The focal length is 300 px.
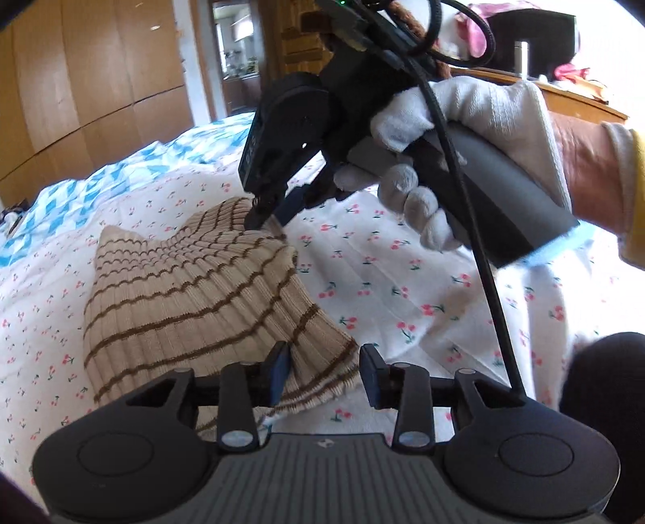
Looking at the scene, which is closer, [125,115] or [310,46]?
[125,115]

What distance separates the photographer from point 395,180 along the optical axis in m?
0.135

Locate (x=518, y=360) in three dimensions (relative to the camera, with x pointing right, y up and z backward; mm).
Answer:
(128, -54, -163)

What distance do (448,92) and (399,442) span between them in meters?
0.136

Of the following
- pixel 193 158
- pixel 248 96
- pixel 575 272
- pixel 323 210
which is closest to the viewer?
pixel 575 272

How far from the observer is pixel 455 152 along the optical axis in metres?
0.108

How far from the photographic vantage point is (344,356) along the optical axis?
0.169 meters

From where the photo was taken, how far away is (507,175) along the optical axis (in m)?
0.104

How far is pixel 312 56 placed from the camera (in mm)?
2135

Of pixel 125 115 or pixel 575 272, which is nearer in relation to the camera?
pixel 575 272

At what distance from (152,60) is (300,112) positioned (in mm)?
2295

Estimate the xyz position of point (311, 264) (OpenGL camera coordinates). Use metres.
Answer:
(-0.012, 0.014, -0.286)

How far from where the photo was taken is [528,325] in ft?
0.656

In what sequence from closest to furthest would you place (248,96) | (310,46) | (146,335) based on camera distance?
(146,335), (310,46), (248,96)

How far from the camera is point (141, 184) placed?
1.762 feet

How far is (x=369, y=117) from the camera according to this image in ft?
0.469

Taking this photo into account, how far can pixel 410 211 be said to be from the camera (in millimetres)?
135

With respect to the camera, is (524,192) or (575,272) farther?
(575,272)

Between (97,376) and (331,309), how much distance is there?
0.612ft

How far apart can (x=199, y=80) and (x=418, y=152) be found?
281.2cm

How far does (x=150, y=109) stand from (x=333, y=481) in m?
2.396

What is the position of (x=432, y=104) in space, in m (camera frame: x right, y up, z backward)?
(0.046, 0.074, -0.106)
